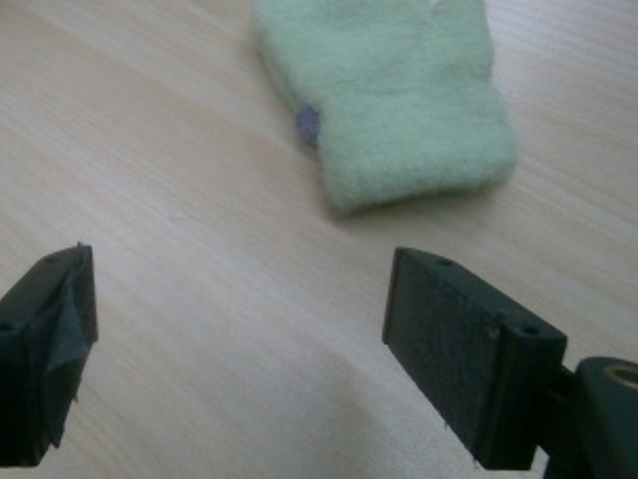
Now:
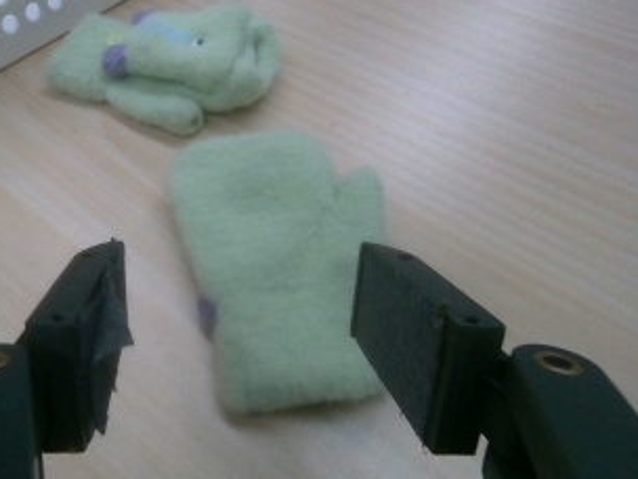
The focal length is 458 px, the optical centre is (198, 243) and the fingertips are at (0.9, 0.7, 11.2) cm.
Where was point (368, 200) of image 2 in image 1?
[469, 12]
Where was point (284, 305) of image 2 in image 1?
[390, 106]
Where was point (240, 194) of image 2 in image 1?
[334, 14]
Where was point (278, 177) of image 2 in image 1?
out of view
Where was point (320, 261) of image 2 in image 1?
[422, 69]
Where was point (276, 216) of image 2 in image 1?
[373, 32]
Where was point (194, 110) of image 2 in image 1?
out of view
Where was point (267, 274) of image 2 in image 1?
[371, 78]
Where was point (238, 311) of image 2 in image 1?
[344, 110]
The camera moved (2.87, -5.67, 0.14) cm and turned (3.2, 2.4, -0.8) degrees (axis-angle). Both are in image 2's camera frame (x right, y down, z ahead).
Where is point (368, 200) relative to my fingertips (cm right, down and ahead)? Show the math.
Match in image 1: (469, 12)
Lens distortion: small
Without the rotation = (469, 12) rotated by (-3.2, -2.4, 0.8) degrees = (440, 52)
Disparity in y = 52 − 200 = -148 px
Pixels from centre = 52 − 243 = -191 px
Depth = (focal length × move down − pixels from centre × move ahead) / disparity = (458 × (-5.67) − (-191) × 0.14) / (-148) = (-2596.86 − (-26.74)) / (-148) = -2570.12 / (-148) = 17.4 cm
Right of the camera = (x − centre x) × depth / focal length = (368 − 198) × 17.4 / 458 = 6.5 cm
Down from the camera = (y − centre y) × depth / focal length = (200 − 243) × 17.4 / 458 = -1.6 cm
Offset = (right, down, depth) − fingertips = (6.5, -1.6, 17.4) − (0.9, 0.7, 11.2) = (5.6, -2.3, 6.2) cm
Between the fingers? no
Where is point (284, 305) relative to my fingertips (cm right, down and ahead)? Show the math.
Match in image 1: (390, 106)
Lens distortion: small
Without the rotation = (390, 106) rotated by (-3.2, -2.4, 0.8) degrees = (367, 138)
Disparity in y = 138 − 305 = -167 px
Pixels from centre = 138 − 243 = -105 px
Depth = (focal length × move down − pixels from centre × move ahead) / disparity = (458 × (-5.67) − (-105) × 0.14) / (-167) = (-2596.86 − (-14.7)) / (-167) = -2582.16 / (-167) = 15.5 cm
Right of the camera = (x − centre x) × depth / focal length = (284 − 198) × 15.5 / 458 = 2.9 cm
Down from the camera = (y − centre y) × depth / focal length = (305 − 243) × 15.5 / 458 = 2.1 cm
Offset = (right, down, depth) − fingertips = (2.9, 2.1, 15.5) − (0.9, 0.7, 11.2) = (2.0, 1.4, 4.3) cm
Between the fingers? no
